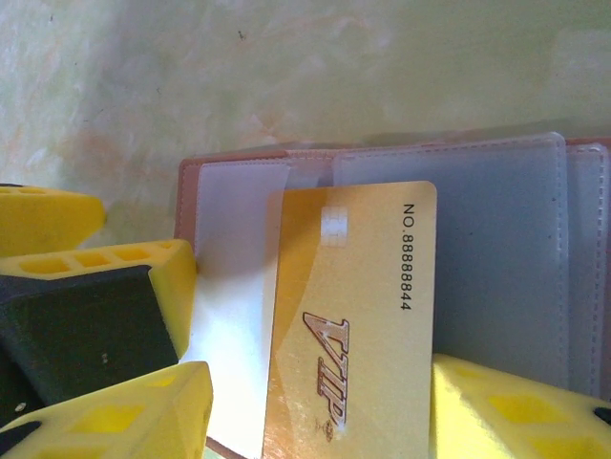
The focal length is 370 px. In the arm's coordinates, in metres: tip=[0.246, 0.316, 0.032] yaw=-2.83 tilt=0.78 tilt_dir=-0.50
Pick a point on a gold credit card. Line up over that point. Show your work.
Gold credit card: at (348, 392)
Spot straight below the gripper: (333, 367)
Error right in the image ≈ 0.004 m
Error up in the image ≈ -0.006 m
Image right, in the arm's axes = (cos(yaw), sin(yaw)) = (cos(-2.83), sin(-2.83)) = (-0.952, -0.307)
Image up, in the arm's axes = (-sin(yaw), cos(yaw)) = (0.307, -0.952)
Move = error right × image right + error up × image up = 0.004 × (-0.952, -0.307) + (-0.006) × (0.307, -0.952) = (-0.006, 0.004) m
Target = tip + move = (0.246, 0.316) + (-0.006, 0.004) = (0.240, 0.320) m
Distance to move = √((-0.006)² + 0.004²) = 0.007 m
Lined up before the move (within 0.02 m)? 0.007 < 0.02, so yes
